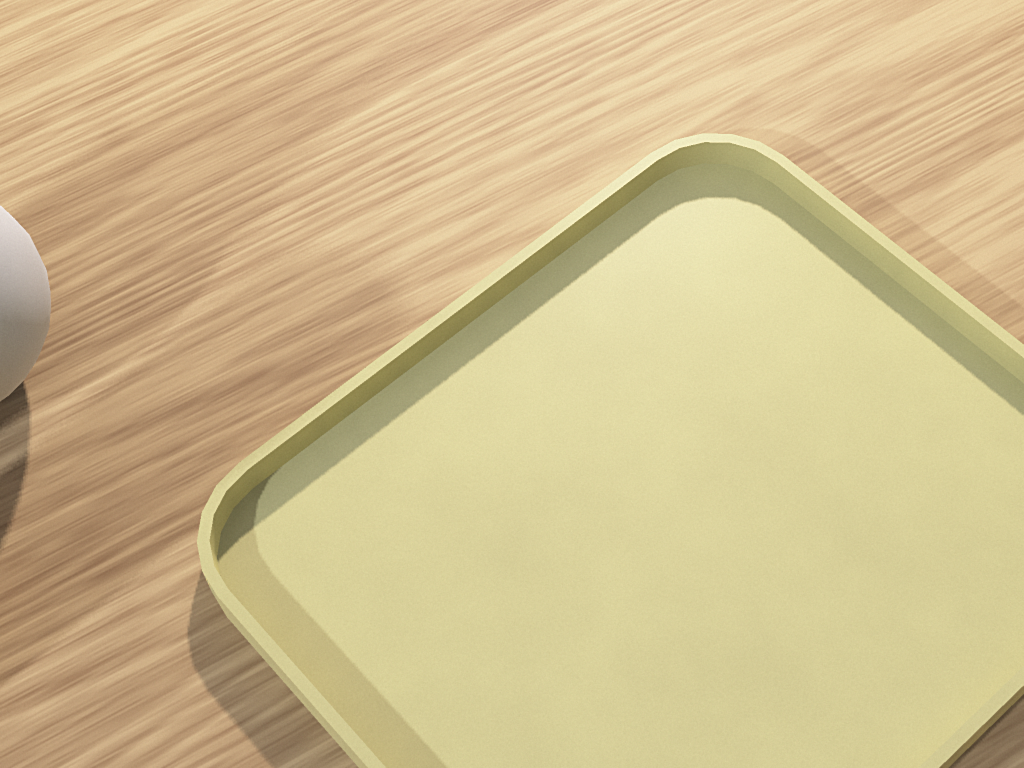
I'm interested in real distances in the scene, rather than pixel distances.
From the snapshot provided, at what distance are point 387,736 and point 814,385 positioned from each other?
16.0cm

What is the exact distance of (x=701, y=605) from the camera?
0.475m

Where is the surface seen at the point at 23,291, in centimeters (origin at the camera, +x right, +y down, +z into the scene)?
(-13.5, -2.6, 48.5)

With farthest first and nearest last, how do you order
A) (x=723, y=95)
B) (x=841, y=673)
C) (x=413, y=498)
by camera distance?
(x=723, y=95)
(x=413, y=498)
(x=841, y=673)

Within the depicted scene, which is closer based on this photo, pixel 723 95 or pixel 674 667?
pixel 674 667

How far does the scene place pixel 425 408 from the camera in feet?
1.675

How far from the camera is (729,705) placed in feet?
1.508

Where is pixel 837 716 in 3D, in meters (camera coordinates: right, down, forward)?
(0.085, 0.087, 0.457)

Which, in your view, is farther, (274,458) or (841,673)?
(274,458)

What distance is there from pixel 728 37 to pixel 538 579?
8.19 inches

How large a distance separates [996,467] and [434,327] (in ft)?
0.542

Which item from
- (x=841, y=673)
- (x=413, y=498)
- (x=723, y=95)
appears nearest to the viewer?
(x=841, y=673)

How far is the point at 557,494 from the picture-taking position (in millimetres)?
494

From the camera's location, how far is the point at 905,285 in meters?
0.524

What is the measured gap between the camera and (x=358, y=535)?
490mm

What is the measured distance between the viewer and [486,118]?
57.0 centimetres

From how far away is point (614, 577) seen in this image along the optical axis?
0.480 m

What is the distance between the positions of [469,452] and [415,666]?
0.218 feet

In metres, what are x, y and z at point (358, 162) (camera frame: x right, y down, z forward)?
(-0.049, -0.071, 0.563)

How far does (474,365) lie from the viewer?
0.518m

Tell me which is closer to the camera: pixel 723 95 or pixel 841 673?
pixel 841 673

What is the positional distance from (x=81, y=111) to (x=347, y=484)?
17.2 cm
